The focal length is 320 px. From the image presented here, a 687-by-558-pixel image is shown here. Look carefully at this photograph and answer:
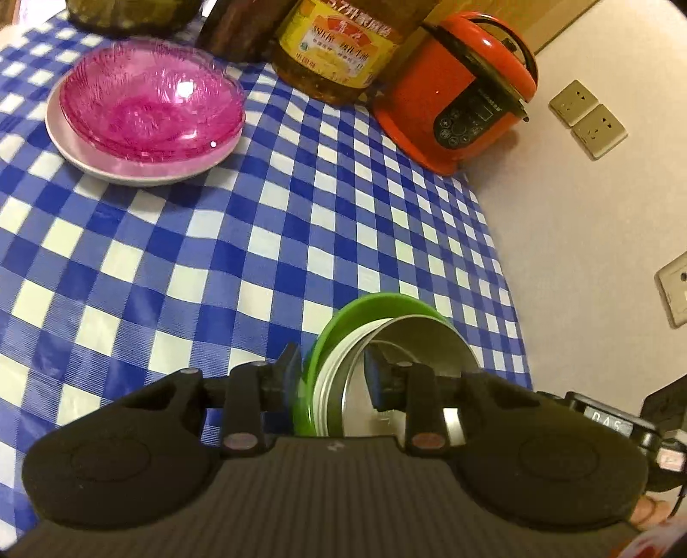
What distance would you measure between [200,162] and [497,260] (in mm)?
491

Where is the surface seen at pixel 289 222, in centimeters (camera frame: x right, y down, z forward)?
(-4.4, -4.6, 29.8)

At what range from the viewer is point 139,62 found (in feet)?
0.781

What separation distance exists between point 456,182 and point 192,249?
1.670ft

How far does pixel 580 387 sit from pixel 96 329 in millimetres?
560

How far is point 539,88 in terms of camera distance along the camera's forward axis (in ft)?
1.598

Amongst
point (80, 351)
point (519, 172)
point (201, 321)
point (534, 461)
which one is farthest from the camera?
point (519, 172)

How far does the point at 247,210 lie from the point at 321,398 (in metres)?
0.190

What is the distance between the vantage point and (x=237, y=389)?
0.085m

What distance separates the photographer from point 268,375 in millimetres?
101

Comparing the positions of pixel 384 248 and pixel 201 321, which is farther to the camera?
pixel 384 248

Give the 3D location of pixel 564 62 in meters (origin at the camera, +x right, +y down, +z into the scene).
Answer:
(0.476, -0.436, 0.425)

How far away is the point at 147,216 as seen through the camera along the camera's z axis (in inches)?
8.89

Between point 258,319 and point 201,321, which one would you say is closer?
point 201,321

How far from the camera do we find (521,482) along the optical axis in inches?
1.66

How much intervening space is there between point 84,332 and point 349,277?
0.769 ft

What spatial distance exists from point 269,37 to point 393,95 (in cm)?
22.8

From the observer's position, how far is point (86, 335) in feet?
0.526

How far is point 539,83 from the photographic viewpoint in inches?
19.09

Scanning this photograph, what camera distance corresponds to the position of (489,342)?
389 mm

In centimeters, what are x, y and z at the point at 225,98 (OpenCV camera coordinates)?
(-11.3, -17.9, 28.1)

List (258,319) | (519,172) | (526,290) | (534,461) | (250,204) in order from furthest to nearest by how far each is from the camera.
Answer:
(519,172) > (526,290) > (250,204) > (258,319) > (534,461)

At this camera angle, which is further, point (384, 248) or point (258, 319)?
point (384, 248)
